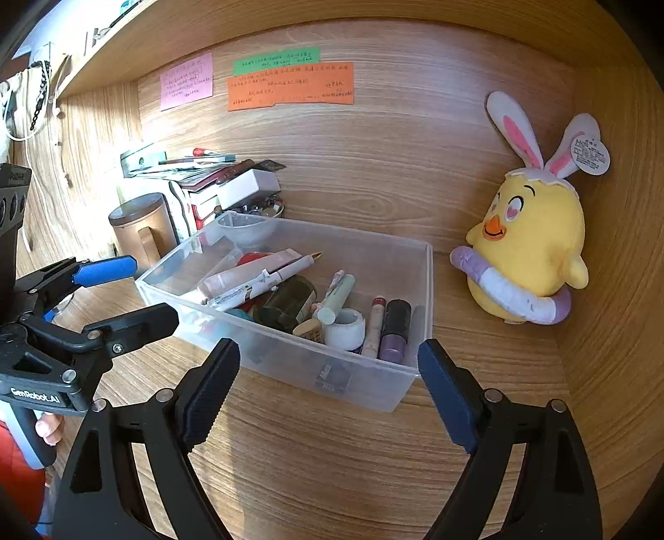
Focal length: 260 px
- camera range to the spot at pixel (201, 435): 6 cm
- the pale green tube @ (338, 297) camera depth: 24 cm
- real distance the yellow plush chick @ (527, 249) to the pale green tube @ (338, 297): 19 cm
